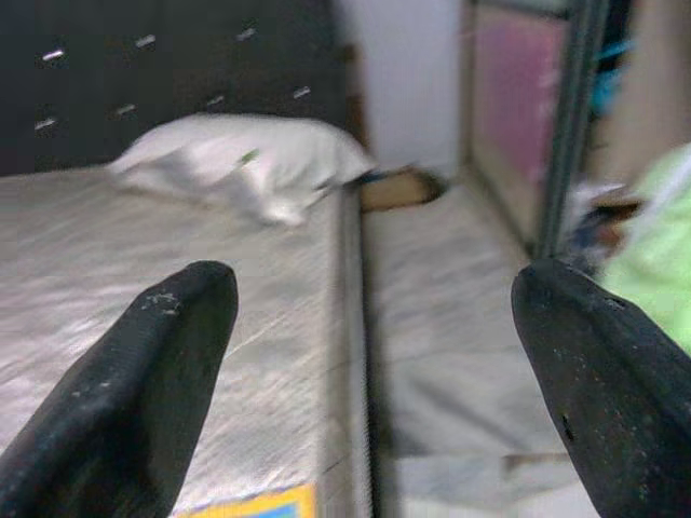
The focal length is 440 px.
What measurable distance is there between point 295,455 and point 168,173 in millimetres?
797

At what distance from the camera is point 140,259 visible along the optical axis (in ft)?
2.84

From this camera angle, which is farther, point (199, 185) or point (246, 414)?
point (199, 185)

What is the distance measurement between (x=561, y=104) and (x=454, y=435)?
72.9 centimetres

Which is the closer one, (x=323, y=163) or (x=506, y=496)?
(x=506, y=496)

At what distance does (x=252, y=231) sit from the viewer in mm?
904

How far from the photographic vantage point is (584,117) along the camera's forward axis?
932 millimetres

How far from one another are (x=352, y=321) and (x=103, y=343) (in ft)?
2.28

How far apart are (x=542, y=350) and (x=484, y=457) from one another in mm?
874

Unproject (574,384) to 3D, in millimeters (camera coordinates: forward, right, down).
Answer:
(77, 40, 22)

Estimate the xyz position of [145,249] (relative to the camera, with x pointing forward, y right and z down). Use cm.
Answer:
(89.7, -41.8, -1.6)

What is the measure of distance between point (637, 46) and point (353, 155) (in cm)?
62.2

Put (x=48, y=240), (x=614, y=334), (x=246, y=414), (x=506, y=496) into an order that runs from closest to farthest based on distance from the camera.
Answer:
(x=614, y=334), (x=246, y=414), (x=506, y=496), (x=48, y=240)

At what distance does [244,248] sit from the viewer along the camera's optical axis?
2.800 feet

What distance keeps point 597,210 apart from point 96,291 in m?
1.00

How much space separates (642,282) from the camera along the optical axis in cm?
71.8

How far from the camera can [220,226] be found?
944 mm

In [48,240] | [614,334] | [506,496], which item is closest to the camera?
[614,334]

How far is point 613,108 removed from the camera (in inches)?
37.41

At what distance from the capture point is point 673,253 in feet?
2.22

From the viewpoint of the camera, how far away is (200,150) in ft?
3.25

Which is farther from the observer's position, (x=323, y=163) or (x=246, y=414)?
(x=323, y=163)

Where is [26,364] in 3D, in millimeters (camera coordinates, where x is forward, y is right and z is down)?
(653, -483, 159)
